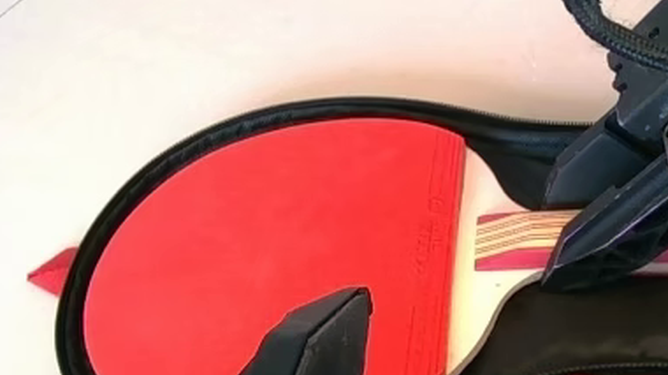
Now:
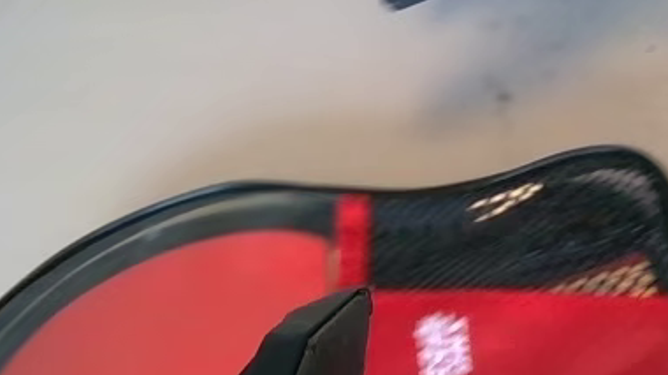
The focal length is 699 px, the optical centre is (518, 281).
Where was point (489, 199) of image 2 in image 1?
hidden
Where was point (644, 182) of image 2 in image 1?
out of view
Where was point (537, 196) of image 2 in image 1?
hidden
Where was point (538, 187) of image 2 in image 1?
hidden
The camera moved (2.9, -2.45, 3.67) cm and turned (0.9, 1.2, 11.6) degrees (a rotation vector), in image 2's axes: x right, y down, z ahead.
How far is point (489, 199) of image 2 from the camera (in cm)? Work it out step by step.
Match in image 1: hidden, so can't triangulate
Depth: about 26.1 cm
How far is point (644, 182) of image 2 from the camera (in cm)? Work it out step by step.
Match in image 1: out of view, so can't triangulate
Depth: about 24.9 cm
